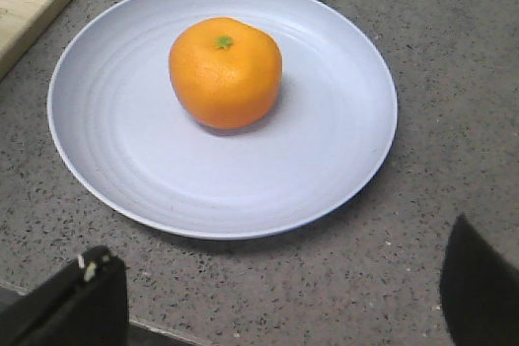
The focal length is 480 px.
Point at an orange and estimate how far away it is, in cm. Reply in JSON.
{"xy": [225, 62], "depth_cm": 29.5}
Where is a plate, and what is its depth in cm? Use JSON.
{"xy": [187, 179], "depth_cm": 30.7}
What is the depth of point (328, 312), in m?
0.266
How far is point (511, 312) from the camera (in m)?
0.085
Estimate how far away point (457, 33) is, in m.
0.418
